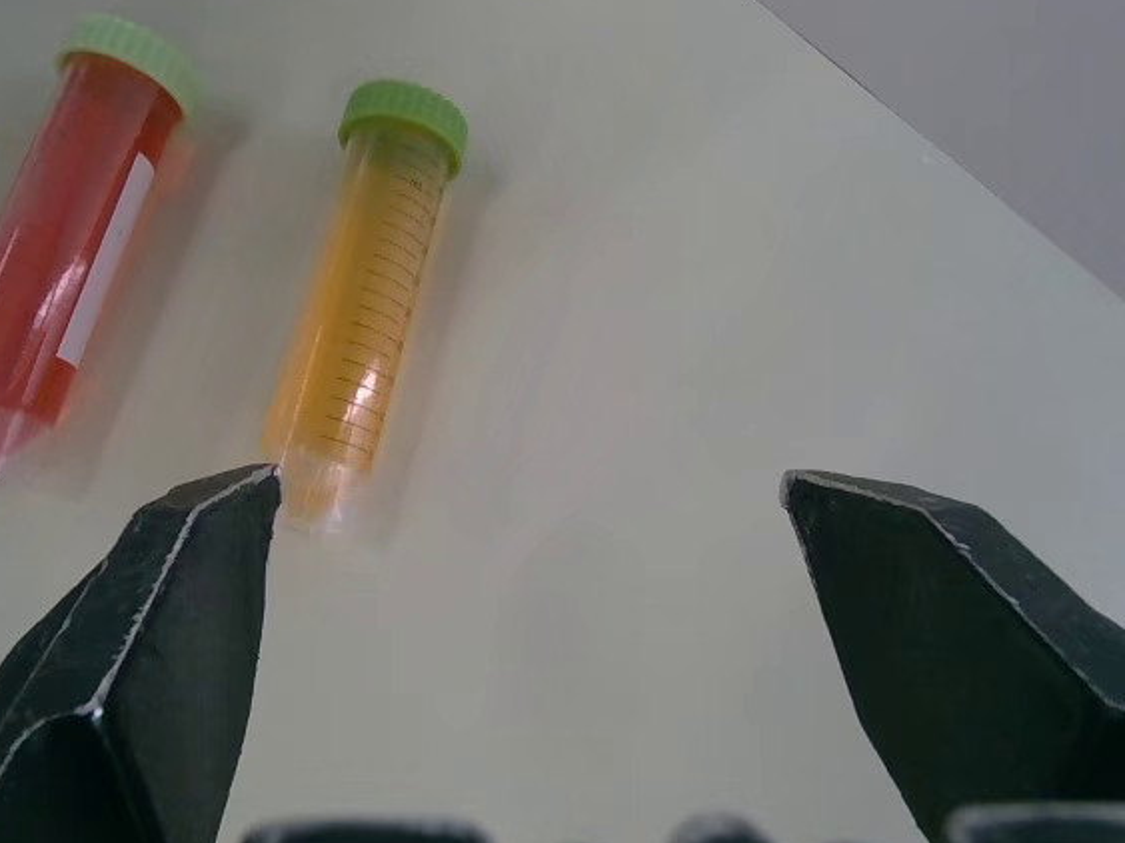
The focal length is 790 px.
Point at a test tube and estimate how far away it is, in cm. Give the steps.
Location: (402, 134)
Edge pixels: (290, 522), (417, 87)
Span in pixels = sqrt((417 - 290)**2 + (522 - 87)**2) = 453 px
Actual span ~ 11.8 cm
Depth = focal length * actual span / span in pixels = 790 * 11.8 / 453 = 20.6 cm
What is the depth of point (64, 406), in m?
0.198
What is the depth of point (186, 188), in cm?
21.8
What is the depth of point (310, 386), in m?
0.195
